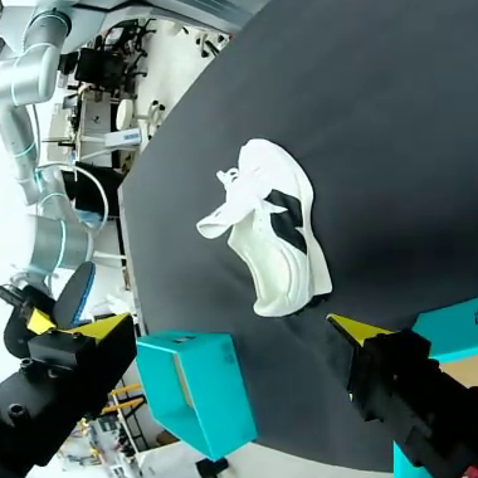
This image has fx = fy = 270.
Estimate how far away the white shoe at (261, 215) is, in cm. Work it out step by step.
Actual size ~ 23.7 cm
Opposite edges: (230, 171), (317, 295)
Size in the image = sqrt((317 - 230)**2 + (295 - 171)**2) = 151 px
Distance = focal length * actual size / size in the image = 270 * 23.7 / 151 = 42.4 cm
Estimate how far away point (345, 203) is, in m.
0.364
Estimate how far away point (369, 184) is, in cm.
33.3
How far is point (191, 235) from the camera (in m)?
0.685
